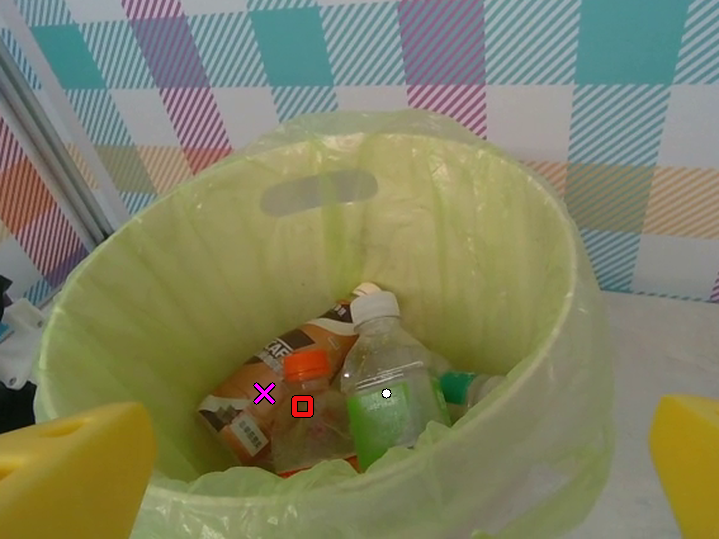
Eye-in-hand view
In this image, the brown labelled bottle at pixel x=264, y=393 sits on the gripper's left.
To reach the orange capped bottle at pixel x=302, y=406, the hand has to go left.
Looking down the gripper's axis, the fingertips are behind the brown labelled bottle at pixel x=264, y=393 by 19.1 cm.
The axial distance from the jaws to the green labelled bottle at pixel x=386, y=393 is 15.5 cm.
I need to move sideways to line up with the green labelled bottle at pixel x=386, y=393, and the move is 0.5 cm left.
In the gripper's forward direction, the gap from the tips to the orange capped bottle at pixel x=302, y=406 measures 17.8 cm.
